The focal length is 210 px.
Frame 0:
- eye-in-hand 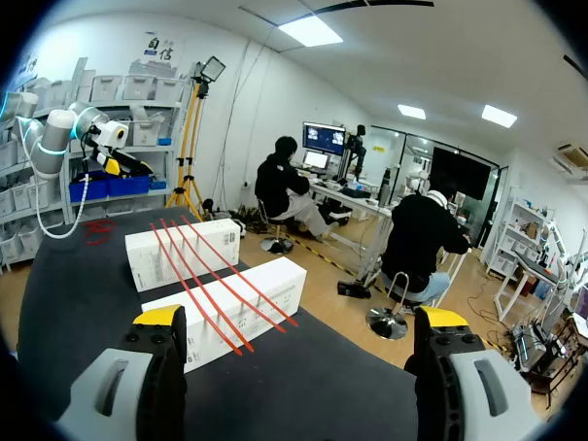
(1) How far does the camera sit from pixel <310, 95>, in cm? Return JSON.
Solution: {"answer_cm": 329}
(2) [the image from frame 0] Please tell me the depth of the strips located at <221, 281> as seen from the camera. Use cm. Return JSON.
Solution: {"answer_cm": 29}
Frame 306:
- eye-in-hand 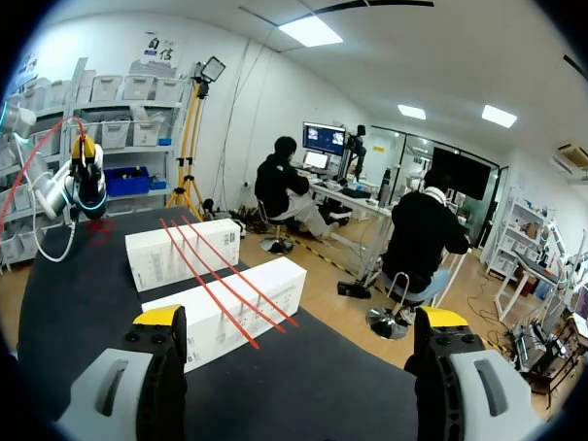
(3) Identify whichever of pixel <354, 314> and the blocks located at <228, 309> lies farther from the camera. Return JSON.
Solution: {"answer": "pixel <354, 314>"}
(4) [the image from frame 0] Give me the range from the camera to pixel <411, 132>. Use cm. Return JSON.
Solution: {"answer_cm": 481}
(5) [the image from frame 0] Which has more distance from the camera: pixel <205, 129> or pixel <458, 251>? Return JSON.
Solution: {"answer": "pixel <205, 129>"}
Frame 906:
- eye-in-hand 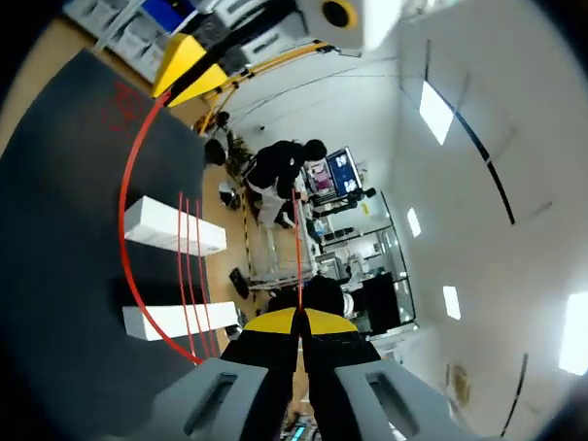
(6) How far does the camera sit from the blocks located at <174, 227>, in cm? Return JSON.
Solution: {"answer_cm": 40}
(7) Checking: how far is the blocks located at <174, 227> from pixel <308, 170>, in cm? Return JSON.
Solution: {"answer_cm": 231}
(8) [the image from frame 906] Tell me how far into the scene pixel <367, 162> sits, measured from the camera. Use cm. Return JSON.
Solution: {"answer_cm": 430}
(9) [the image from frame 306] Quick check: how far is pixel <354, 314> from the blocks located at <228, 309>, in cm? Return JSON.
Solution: {"answer_cm": 148}
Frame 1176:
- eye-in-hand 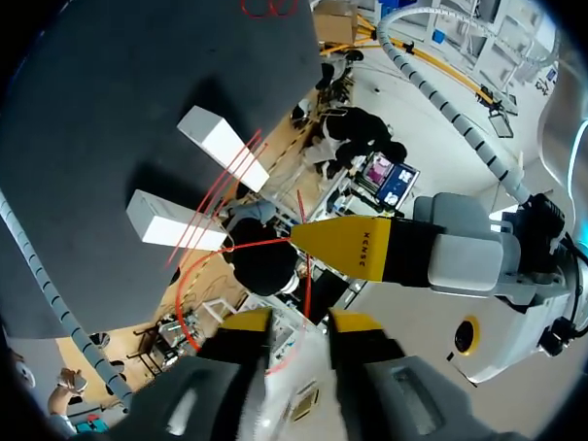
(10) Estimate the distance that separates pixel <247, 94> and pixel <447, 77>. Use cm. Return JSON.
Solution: {"answer_cm": 223}
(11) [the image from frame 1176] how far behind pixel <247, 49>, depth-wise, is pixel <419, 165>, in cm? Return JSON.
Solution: {"answer_cm": 277}
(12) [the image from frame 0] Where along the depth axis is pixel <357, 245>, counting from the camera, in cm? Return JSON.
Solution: {"answer_cm": 244}
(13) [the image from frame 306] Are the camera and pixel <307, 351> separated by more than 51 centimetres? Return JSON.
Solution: {"answer": false}
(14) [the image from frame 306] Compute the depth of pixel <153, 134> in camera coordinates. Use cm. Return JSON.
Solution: {"answer_cm": 137}
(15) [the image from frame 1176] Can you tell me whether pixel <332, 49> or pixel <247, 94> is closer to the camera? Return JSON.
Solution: {"answer": "pixel <247, 94>"}
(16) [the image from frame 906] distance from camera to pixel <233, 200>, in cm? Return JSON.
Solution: {"answer_cm": 226}
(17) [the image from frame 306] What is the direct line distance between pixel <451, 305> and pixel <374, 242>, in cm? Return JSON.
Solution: {"answer_cm": 122}
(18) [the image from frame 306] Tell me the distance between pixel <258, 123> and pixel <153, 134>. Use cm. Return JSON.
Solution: {"answer_cm": 172}
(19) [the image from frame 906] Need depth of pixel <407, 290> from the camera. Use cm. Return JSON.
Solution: {"answer_cm": 521}
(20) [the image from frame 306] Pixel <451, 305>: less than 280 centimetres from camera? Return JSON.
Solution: {"answer": true}
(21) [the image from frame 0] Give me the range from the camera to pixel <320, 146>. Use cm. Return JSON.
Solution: {"answer_cm": 247}
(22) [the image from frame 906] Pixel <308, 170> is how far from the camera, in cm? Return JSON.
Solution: {"answer_cm": 256}
